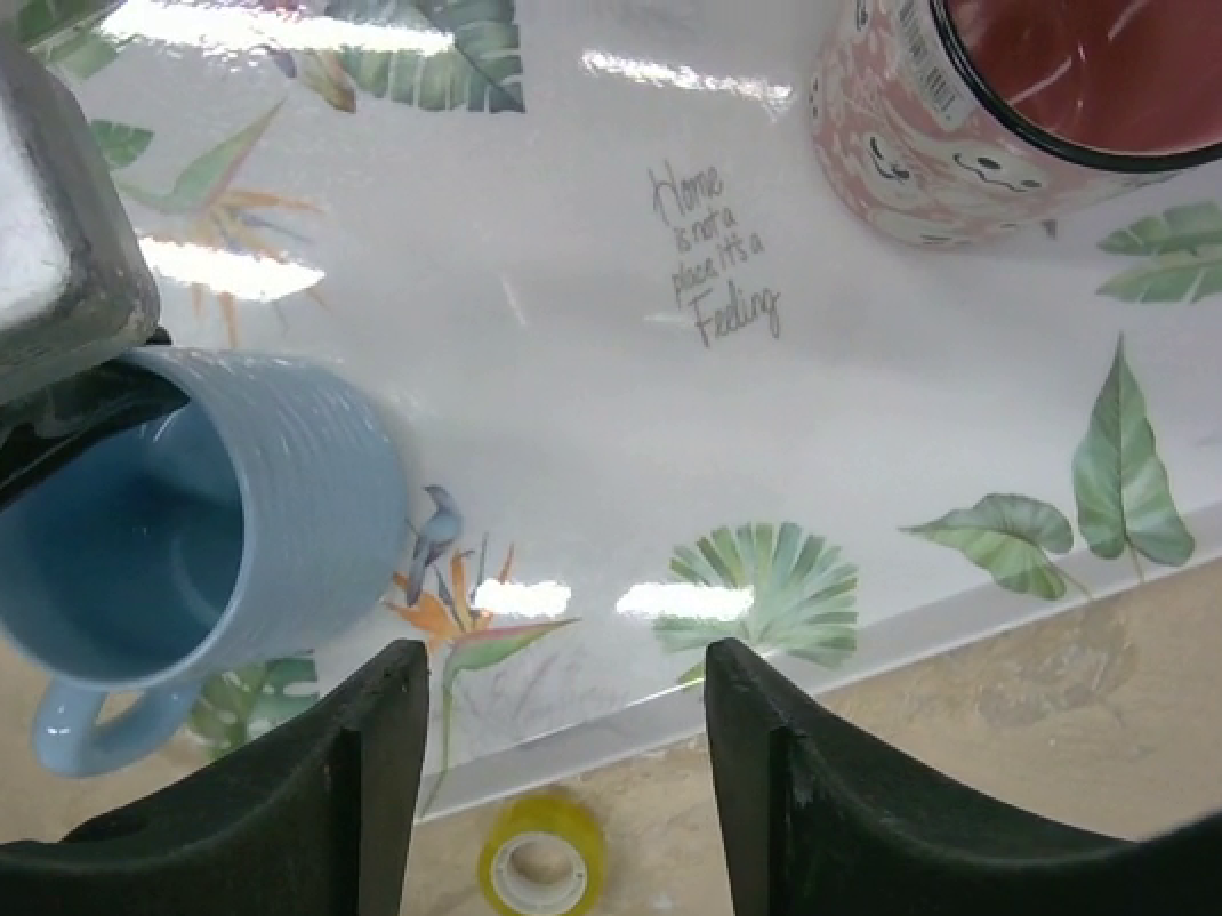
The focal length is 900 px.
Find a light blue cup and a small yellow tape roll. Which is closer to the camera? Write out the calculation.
Light blue cup: pixel (224, 535), depth ≈ 31.2 cm
Small yellow tape roll: pixel (544, 862), depth ≈ 34.7 cm
Depths: 31.2 < 34.7
Closer to the camera: light blue cup
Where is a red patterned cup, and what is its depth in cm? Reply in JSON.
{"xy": [971, 119], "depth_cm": 17.3}
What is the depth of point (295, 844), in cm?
7.9
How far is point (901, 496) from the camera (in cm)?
30.0
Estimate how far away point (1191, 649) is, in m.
0.310
